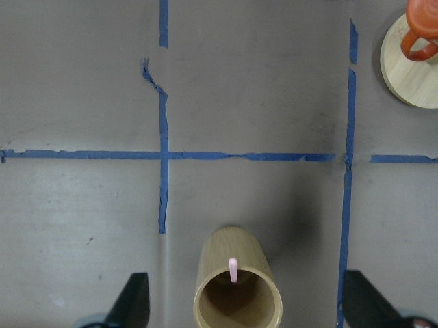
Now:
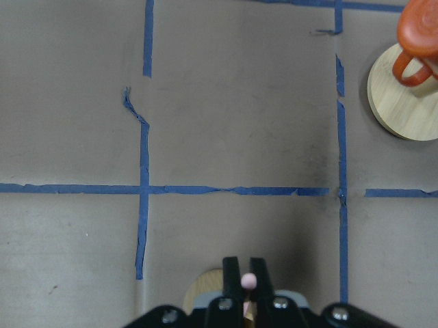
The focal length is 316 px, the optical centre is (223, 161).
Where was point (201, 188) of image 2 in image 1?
[216, 154]
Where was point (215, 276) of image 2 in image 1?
[228, 232]
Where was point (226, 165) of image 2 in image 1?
[239, 133]
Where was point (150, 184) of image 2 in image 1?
[169, 150]
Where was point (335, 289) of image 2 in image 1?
[336, 245]
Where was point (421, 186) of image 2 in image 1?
[425, 153]
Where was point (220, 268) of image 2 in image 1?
[233, 225]
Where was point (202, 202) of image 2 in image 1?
[216, 167]
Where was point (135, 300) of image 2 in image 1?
[160, 250]
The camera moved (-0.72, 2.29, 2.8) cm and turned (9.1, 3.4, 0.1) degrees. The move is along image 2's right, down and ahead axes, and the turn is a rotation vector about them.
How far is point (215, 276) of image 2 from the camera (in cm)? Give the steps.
Match in image 1: (228, 232)
Lens distortion: small
With the camera's turn undone = (228, 232) rotated by (-9.1, -3.4, -0.1) degrees = (209, 287)
Shift in y = 287 − 276 = 11 px
Pixels from centre = 287 − 161 = 126 px
Depth = (focal length × move down − pixels from centre × move ahead) ÷ shift = (316 × 2.29 − 126 × 2.8) ÷ 11 = (723.64 − 352.8) ÷ 11 = 370.84 ÷ 11 = 33.7 cm
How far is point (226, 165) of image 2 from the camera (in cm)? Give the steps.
Match in image 1: (239, 133)
Lens distortion: small
With the camera's turn undone = (239, 133) rotated by (-9.1, -3.4, -0.1) degrees = (220, 183)
Shift in y = 183 − 165 = 18 px
Pixels from centre = 183 − 161 = 22 px
Depth = (focal length × move down − pixels from centre × move ahead) ÷ shift = (316 × 2.29 − 22 × 2.8) ÷ 18 = (723.64 − 61.6) ÷ 18 = 662.04 ÷ 18 = 36.8 cm
